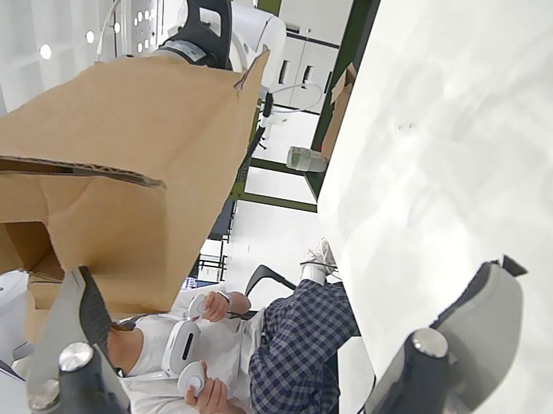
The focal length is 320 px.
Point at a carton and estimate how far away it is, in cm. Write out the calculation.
Location: (341, 92)
Opposite edges: (322, 154), (350, 64)
Size in pixels = sqrt((350 - 322)^2 + (154 - 64)^2) = 94 px
Real size ≈ 29.9 cm
Distance = focal length * real size / size in pixels = 320 * 29.9 / 94 = 101.8 cm
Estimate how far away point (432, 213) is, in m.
0.315
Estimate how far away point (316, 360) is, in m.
0.635
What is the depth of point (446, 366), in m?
0.072
